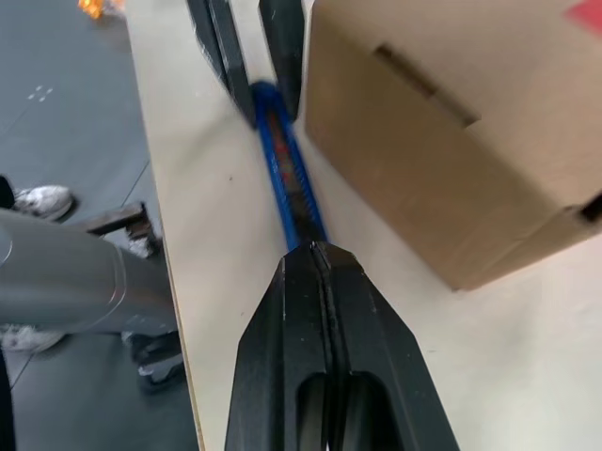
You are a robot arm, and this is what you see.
Q: How far is it from the spot at x=183, y=184 over to the spot at x=592, y=313? Use centimeters.
A: Looks like 16.5 centimetres.
Q: Now find how far the spot at x=281, y=105 is from the spot at x=513, y=190. Use centimeters.
A: approx 10.8 centimetres
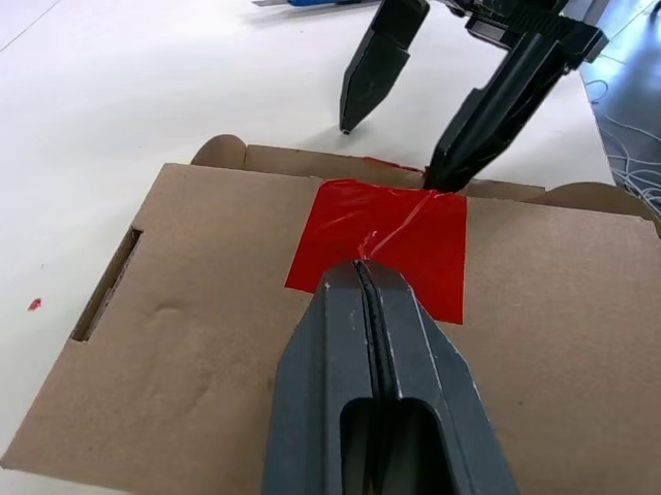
Q: How far is it from the spot at x=516, y=83 over to the spot at x=61, y=465? Use centimeters.
A: Looks like 17.4 centimetres.
Q: Now find how far the spot at x=39, y=27 is from the spot at x=413, y=258. Use centimeters.
A: approx 40.4 centimetres
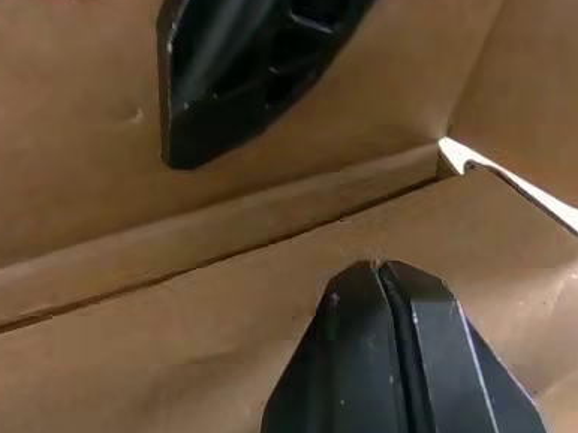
Q: How far is it from the spot at x=160, y=217 over to the spot at x=298, y=51? Use centimeters.
A: Looks like 5.0 centimetres.
Q: Now find how far the spot at x=548, y=312 is from the spot at x=54, y=203. Use centimeters.
A: approx 9.9 centimetres
